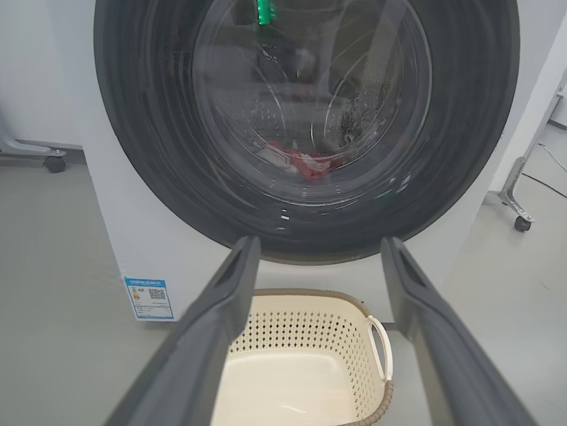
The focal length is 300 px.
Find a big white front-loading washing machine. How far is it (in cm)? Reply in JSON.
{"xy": [293, 98], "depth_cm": 41.8}
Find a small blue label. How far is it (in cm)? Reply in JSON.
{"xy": [147, 290], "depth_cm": 48.2}
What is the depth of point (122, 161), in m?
0.367
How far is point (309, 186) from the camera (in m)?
0.446
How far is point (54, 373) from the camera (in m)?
0.448
